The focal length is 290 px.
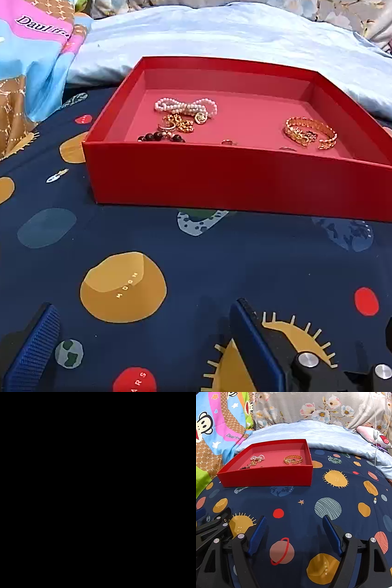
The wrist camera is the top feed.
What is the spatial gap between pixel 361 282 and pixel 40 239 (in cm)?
20.6

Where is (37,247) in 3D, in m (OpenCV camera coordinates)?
(-0.096, 0.031, 0.152)

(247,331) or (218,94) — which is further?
(218,94)

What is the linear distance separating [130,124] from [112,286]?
0.182 m

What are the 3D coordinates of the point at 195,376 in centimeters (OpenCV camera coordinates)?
(0.3, 7.9, 10.8)

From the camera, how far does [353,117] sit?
262 mm

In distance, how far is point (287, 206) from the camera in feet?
0.599

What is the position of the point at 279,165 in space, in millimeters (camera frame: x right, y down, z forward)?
(49, -19, 162)

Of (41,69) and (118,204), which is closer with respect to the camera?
(118,204)

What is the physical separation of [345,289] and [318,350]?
4.4cm

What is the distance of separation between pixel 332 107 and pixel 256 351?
0.310 meters

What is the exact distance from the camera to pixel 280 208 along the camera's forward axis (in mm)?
185

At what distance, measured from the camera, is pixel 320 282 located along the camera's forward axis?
0.151 m

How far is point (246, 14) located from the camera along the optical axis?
2.921 feet

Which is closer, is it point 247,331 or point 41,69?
point 247,331

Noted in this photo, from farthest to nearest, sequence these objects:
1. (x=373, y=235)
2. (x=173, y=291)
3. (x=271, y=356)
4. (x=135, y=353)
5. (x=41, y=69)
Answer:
(x=41, y=69), (x=373, y=235), (x=173, y=291), (x=135, y=353), (x=271, y=356)

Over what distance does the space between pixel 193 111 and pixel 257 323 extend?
0.783ft

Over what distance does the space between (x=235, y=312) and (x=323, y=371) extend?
0.159 feet

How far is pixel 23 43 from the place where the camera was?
0.340 m

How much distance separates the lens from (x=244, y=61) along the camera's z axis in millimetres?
339

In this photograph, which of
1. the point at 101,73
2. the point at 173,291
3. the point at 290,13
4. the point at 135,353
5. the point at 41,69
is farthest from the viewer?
the point at 290,13

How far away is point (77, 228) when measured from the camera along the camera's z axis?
0.551 feet

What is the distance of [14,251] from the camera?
0.149m
